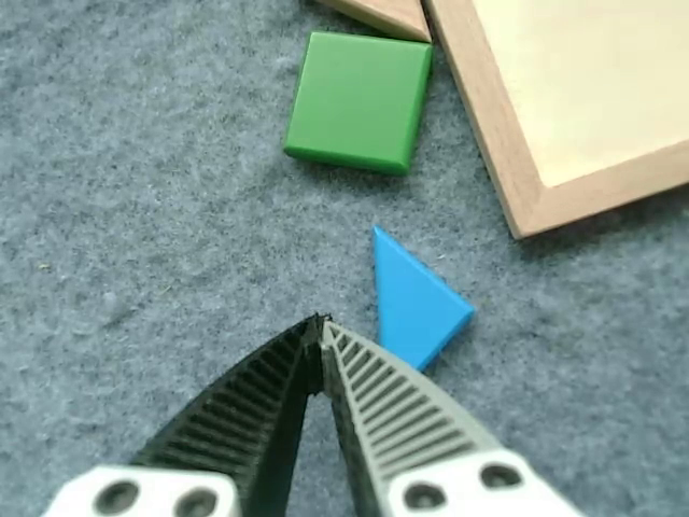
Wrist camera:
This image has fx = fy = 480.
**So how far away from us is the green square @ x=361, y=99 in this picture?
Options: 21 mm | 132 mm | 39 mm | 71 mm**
132 mm

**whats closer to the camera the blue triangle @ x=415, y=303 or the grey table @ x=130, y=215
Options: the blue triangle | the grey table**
the blue triangle

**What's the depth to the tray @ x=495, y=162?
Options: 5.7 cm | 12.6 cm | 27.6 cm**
12.6 cm

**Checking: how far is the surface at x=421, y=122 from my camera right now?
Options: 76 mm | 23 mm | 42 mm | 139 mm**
139 mm

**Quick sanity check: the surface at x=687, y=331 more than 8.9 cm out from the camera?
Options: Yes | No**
Yes

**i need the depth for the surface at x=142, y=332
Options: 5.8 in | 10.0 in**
5.8 in

